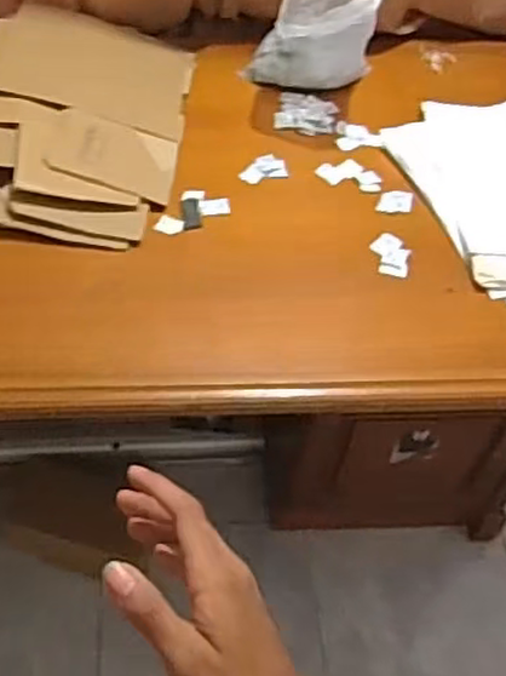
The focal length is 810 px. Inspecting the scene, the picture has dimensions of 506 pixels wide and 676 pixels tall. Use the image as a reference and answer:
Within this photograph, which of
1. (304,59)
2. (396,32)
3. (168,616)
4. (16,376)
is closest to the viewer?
(168,616)

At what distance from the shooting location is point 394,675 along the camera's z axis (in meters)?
1.55

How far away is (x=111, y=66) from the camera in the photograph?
4.194 ft

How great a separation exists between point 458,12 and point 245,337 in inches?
31.97

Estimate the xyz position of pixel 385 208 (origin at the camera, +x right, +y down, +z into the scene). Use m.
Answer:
(0.192, -0.193, 1.189)

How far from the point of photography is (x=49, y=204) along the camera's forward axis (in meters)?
1.10

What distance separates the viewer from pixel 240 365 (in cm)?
103.3

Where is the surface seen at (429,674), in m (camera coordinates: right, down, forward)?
(0.302, 0.575, 1.553)

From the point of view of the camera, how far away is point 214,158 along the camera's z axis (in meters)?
1.22

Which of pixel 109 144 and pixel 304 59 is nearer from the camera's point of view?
pixel 109 144

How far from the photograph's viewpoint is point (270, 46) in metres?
1.31

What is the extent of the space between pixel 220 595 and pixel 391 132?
98.6 centimetres

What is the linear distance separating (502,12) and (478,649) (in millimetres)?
1158

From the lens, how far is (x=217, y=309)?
1.08 m

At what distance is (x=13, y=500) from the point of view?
5.195 ft

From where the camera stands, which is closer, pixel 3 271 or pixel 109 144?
pixel 3 271

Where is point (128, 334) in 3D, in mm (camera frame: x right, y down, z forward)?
(-161, -7, 1040)

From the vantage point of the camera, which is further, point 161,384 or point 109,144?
point 109,144

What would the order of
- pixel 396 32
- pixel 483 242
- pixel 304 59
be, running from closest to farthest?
1. pixel 483 242
2. pixel 304 59
3. pixel 396 32

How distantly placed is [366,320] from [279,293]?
0.12m

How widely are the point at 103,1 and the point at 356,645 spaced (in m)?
1.23

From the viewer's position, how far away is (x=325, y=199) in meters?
1.20

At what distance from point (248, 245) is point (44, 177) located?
304 mm
